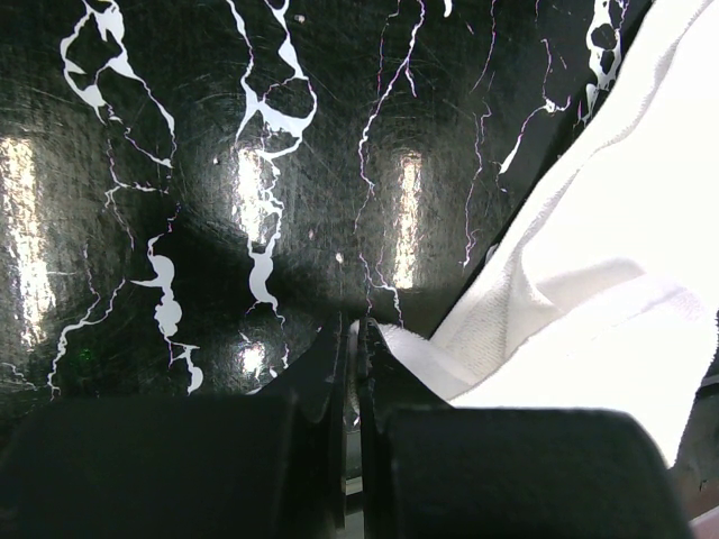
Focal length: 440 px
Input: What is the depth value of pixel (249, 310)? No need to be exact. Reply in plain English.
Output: Around 161 mm.
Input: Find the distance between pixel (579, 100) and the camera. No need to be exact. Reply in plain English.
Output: Looks like 204 mm.
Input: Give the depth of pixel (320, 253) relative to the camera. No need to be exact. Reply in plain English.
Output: It's 168 mm away.
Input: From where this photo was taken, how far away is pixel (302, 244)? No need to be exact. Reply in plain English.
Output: The camera is 164 mm from pixel (302, 244).
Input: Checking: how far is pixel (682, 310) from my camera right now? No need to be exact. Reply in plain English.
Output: Roughly 217 mm.
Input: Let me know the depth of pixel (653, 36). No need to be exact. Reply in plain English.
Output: Close to 211 mm.
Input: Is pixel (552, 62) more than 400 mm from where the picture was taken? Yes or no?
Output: no
